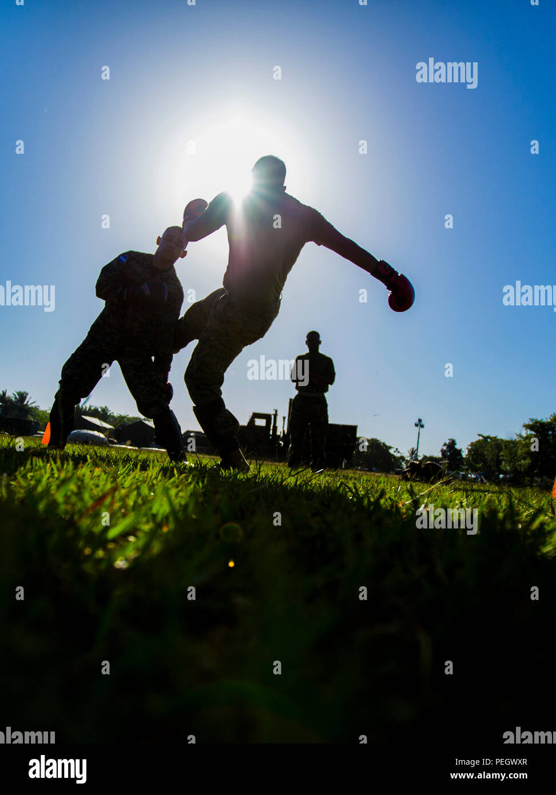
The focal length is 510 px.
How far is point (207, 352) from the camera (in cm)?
288.0
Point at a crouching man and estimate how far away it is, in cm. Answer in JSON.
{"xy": [130, 341], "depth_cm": 322.1}
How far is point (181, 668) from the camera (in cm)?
89.2
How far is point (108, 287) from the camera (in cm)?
324.3
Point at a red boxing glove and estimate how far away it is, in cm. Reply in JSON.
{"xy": [395, 287], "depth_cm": 261.2}
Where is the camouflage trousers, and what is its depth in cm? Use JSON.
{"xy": [218, 356], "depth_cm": 289.5}
